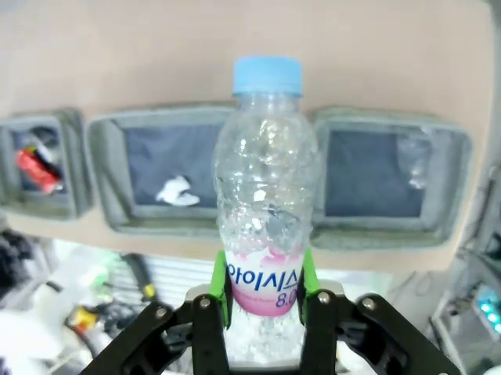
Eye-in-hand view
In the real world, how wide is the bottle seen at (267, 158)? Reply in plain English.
Something like 4.1 cm.
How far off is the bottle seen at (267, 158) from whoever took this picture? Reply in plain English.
10.3 cm or so.
